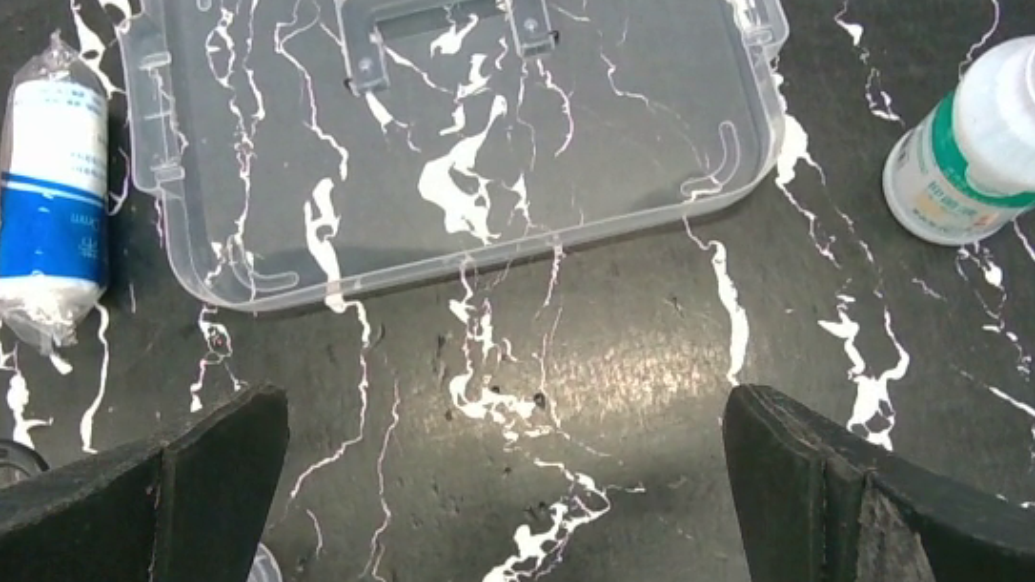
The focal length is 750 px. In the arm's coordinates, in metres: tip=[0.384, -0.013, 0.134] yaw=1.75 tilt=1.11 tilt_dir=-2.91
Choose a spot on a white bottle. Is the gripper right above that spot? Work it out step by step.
White bottle: at (1032, 124)
Spot straight below the gripper: (550, 434)
Gap right in the image ≈ 0.134 m
Gap up in the image ≈ 0.073 m
Image right, in the arm's axes = (cos(yaw), sin(yaw)) = (cos(1.75), sin(1.75)) = (-0.178, 0.984)
Image up, in the arm's axes = (-sin(yaw), cos(yaw)) = (-0.984, -0.178)
Move = gap right × image right + gap up × image up = 0.134 × (-0.178, 0.984) + 0.073 × (-0.984, -0.178) = (-0.096, 0.119) m
New position = tip + move = (0.384, -0.013) + (-0.096, 0.119) = (0.288, 0.106) m
Distance to move = √((-0.096)² + 0.119²) = 0.153 m
Lined up (within 0.02 m)? 0.153 ≥ 0.02, so no
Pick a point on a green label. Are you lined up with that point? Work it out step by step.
Green label: at (952, 163)
Spot straight below the gripper: (550, 434)
Gap right in the image ≈ 0.125 m
Gap up in the image ≈ 0.075 m
Image right, in the arm's axes = (cos(yaw), sin(yaw)) = (cos(1.75), sin(1.75)) = (-0.178, 0.984)
Image up, in the arm's axes = (-sin(yaw), cos(yaw)) = (-0.984, -0.178)
Move = gap right × image right + gap up × image up = 0.125 × (-0.178, 0.984) + 0.075 × (-0.984, -0.178) = (-0.096, 0.110) m
New position = tip + move = (0.384, -0.013) + (-0.096, 0.110) = (0.288, 0.097) m
Distance to move = √((-0.096)² + 0.110²) = 0.146 m
Lined up (within 0.02 m)? 0.146 ≥ 0.02, so no
